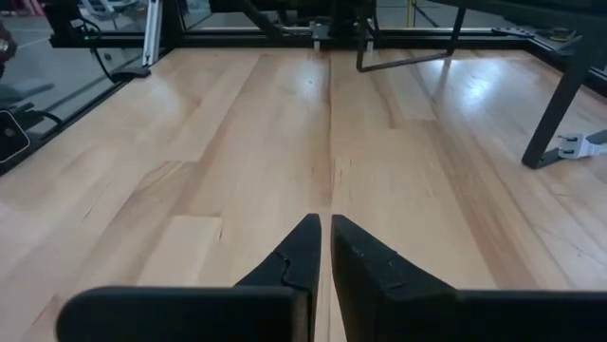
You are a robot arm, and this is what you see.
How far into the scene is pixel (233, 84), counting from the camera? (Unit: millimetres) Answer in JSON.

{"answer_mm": 495}

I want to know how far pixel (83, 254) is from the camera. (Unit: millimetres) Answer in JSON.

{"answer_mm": 234}

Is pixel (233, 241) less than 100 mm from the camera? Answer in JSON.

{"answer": false}

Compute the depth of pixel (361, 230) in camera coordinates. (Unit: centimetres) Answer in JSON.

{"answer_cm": 9.0}

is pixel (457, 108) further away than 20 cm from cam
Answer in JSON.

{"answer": true}

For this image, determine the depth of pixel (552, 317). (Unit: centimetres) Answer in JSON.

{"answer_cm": 3.4}

